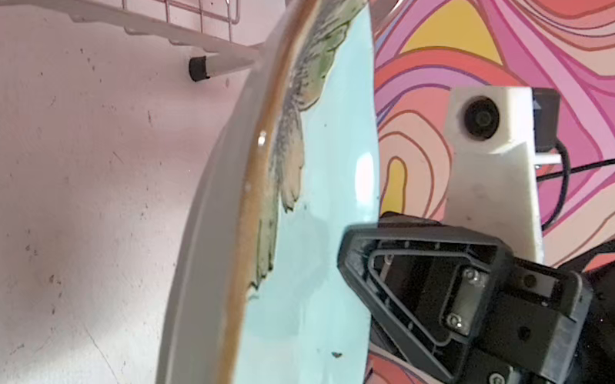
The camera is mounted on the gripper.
What's nearer the camera in this picture, the point at column 61, row 91 or the point at column 132, row 354? Answer in JSON.
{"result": "point at column 61, row 91"}

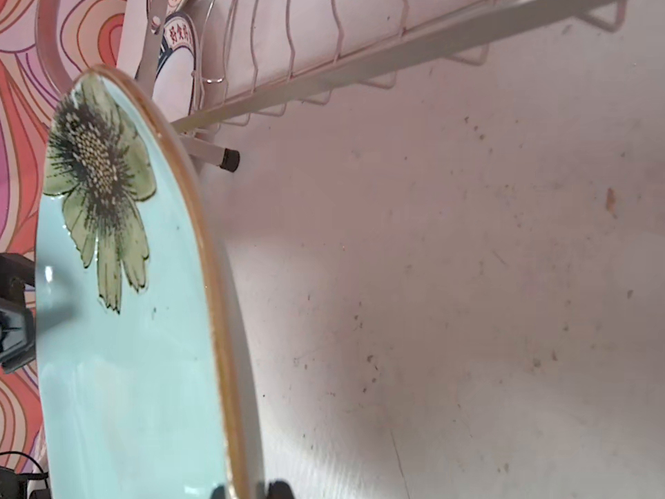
What's nearer the camera in this picture, the point at column 92, row 157 or the point at column 378, row 292? Answer in JSON.
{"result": "point at column 92, row 157"}

